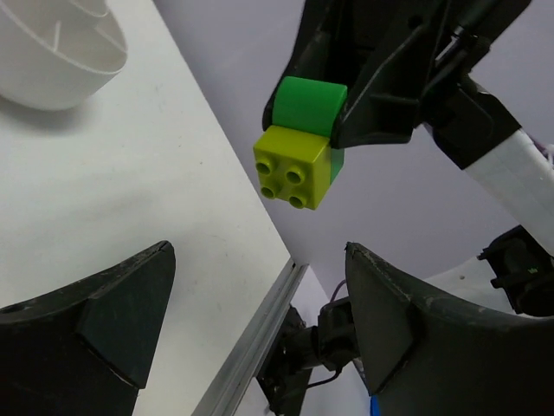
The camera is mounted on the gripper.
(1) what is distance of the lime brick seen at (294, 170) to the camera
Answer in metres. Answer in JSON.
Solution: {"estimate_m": 0.153}
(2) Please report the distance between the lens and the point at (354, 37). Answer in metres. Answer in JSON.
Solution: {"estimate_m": 0.212}
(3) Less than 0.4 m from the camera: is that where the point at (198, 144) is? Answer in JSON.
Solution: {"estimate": false}
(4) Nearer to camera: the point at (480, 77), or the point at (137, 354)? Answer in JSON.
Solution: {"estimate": "point at (137, 354)"}
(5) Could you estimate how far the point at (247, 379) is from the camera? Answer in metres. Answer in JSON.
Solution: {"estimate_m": 0.468}
